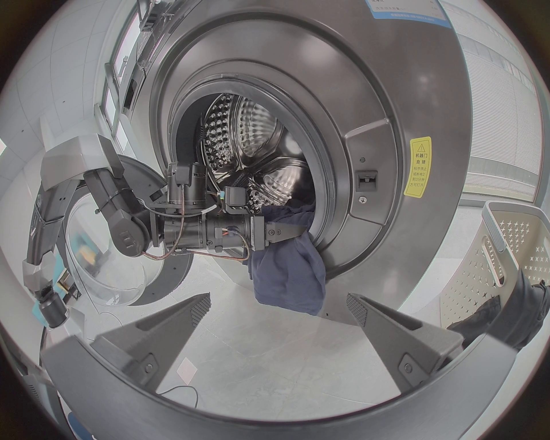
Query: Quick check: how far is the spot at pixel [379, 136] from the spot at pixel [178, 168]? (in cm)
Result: 20.7 cm
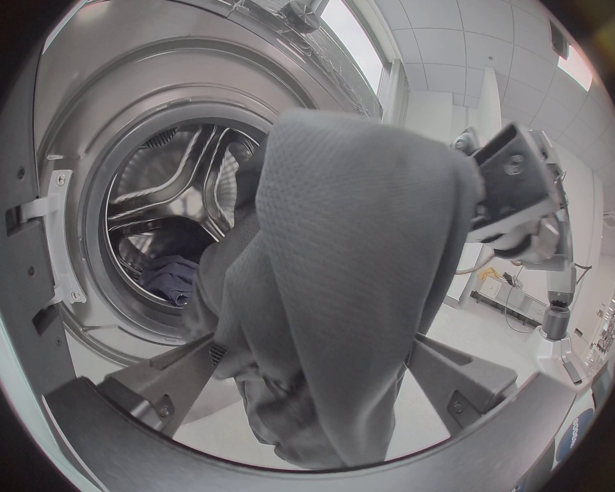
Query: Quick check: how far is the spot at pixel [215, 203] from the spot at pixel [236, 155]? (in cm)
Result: 15.8 cm
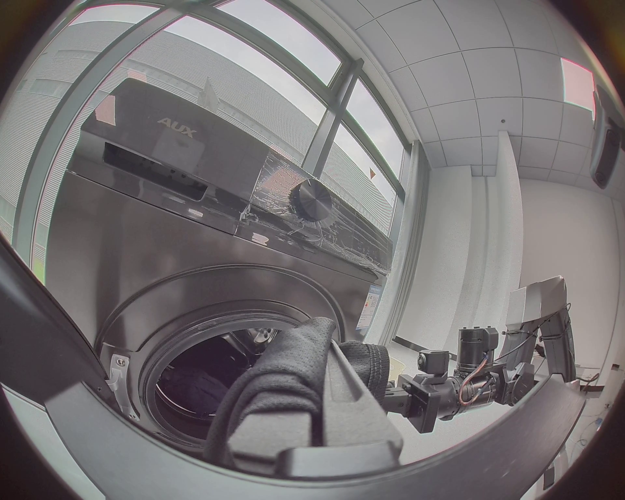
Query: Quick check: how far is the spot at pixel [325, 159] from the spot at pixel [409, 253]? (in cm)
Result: 154.5 cm
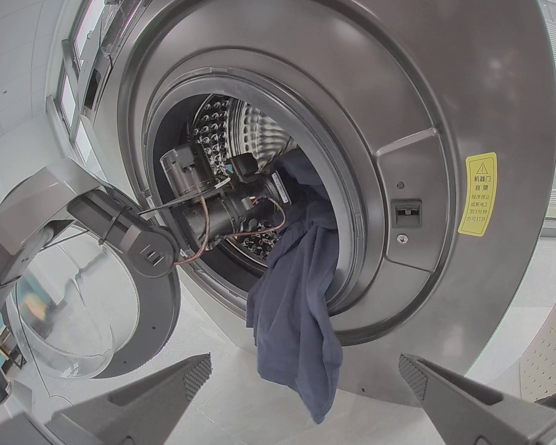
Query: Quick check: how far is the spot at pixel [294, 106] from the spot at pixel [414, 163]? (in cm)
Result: 8.7 cm
